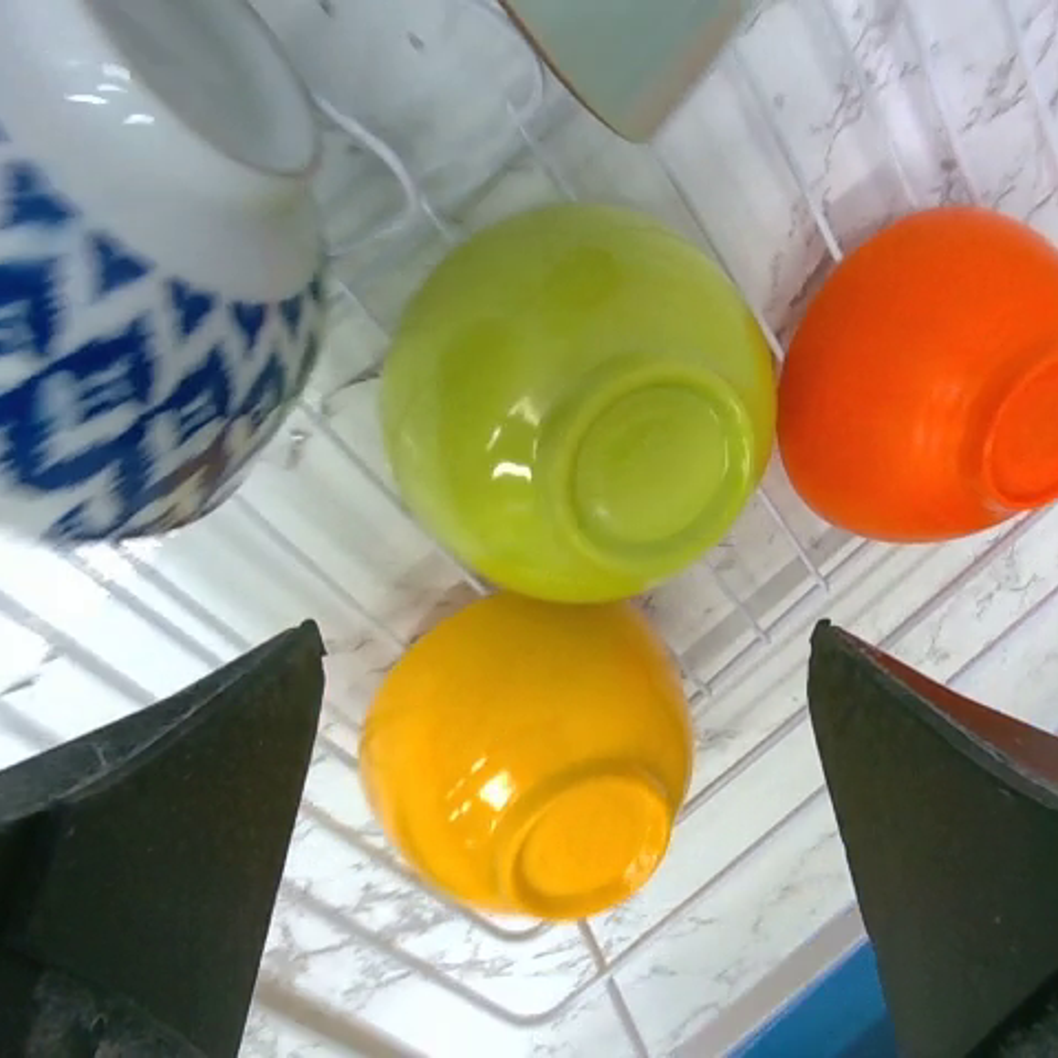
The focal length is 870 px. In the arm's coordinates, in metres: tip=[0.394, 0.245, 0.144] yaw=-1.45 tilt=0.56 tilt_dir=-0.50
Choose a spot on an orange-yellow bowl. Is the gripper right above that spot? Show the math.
Orange-yellow bowl: pixel (525, 737)
Spot straight below the gripper: (466, 509)
Offset right in the picture ≈ 0.012 m
Offset up in the picture ≈ -0.068 m
Picture right, in the arm's axes = (cos(yaw), sin(yaw)) = (cos(-1.45), sin(-1.45)) = (0.121, -0.993)
Picture up, in the arm's axes = (-sin(yaw), cos(yaw)) = (0.993, 0.121)
Move = offset right · picture right + offset up · picture up = 0.012 · (0.121, -0.993) + (-0.068) · (0.993, 0.121) = (-0.066, -0.020) m
Target = tip + move = (0.394, 0.245) + (-0.066, -0.020) = (0.328, 0.225) m
Distance to move = √((-0.066)² + (-0.020)²) = 0.069 m
Lined up (within 0.02 m)? 0.069 ≥ 0.02, so no
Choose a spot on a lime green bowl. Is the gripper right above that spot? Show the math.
Lime green bowl: pixel (580, 373)
Spot straight below the gripper: (466, 509)
Offset right in the picture ≈ 0.025 m
Offset up in the picture ≈ 0.033 m
Picture right, in the arm's axes = (cos(yaw), sin(yaw)) = (cos(-1.45), sin(-1.45)) = (0.121, -0.993)
Picture up, in the arm's axes = (-sin(yaw), cos(yaw)) = (0.993, 0.121)
Move = offset right · picture right + offset up · picture up = 0.025 · (0.121, -0.993) + 0.033 · (0.993, 0.121) = (0.036, -0.021) m
Target = tip + move = (0.394, 0.245) + (0.036, -0.021) = (0.430, 0.224) m
Distance to move = √(0.036² + (-0.021)²) = 0.042 m
Lined up (within 0.02 m)? 0.042 ≥ 0.02, so no
